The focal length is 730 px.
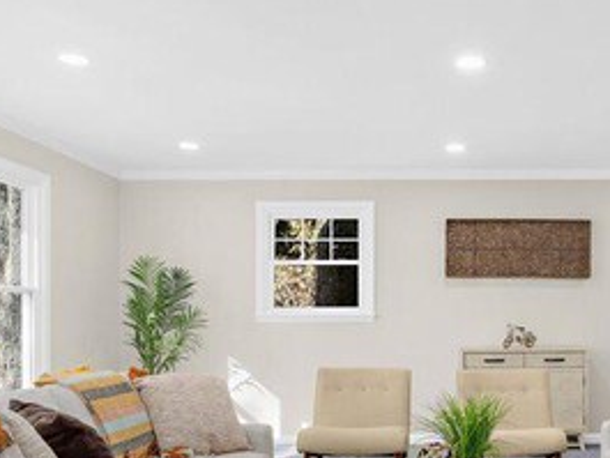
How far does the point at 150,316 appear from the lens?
6.60 metres

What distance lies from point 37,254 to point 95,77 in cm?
192

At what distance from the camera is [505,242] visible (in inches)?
251

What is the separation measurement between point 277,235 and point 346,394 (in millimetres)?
2343

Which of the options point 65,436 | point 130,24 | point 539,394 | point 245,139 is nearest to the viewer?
point 65,436

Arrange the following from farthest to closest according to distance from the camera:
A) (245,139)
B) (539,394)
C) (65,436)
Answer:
(245,139), (539,394), (65,436)

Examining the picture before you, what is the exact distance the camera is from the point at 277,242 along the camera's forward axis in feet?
22.6

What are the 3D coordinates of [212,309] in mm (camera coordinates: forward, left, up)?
(6832, 787, -751)

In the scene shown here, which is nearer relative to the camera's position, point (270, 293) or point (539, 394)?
point (539, 394)

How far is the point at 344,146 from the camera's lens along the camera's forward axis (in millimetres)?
5898

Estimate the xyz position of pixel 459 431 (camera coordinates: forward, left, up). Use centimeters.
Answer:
(283, -62, -81)

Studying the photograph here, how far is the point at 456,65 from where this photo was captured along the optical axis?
3990 mm

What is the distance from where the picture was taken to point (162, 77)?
451 cm

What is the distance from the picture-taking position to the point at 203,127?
219 inches

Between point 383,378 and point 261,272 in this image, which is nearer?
point 383,378

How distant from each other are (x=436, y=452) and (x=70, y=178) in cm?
453

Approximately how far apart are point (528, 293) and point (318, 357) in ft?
6.45

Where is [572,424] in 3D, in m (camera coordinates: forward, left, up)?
(5.72, -2.23, -1.62)

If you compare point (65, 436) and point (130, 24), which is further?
point (130, 24)

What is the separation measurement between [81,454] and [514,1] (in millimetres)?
2428

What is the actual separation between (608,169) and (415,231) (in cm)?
179

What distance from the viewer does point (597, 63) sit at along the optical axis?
3.83 metres

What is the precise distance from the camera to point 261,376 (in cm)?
665
